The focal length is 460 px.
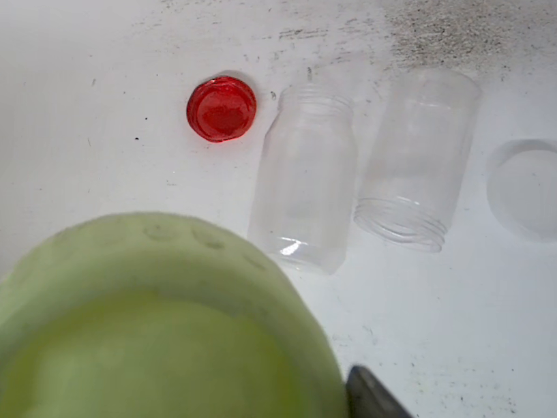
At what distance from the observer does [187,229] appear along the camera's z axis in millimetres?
85

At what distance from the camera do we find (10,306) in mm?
72

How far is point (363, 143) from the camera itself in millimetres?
435

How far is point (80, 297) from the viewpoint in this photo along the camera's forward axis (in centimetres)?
7.4

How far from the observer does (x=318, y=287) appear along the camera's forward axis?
1.345 feet

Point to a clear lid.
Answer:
(543, 189)

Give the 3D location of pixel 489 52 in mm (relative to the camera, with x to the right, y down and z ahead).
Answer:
(179, -134, 458)

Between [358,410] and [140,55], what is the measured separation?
423 millimetres

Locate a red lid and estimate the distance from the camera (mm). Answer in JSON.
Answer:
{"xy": [223, 111], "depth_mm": 432}

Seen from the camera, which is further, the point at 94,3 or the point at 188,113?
the point at 94,3

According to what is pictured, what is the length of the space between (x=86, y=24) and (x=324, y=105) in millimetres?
265

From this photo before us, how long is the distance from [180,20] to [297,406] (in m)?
0.436

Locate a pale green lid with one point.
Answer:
(145, 396)

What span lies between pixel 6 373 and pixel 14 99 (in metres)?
0.448

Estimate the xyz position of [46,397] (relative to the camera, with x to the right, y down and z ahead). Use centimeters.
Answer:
(-4.1, 3.1, 7.9)

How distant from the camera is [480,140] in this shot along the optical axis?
440 mm

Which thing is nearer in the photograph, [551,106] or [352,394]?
[352,394]

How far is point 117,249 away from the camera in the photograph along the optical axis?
0.077 m

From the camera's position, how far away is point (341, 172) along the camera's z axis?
42.8 cm

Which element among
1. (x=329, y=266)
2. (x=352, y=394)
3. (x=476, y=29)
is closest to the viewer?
(x=352, y=394)
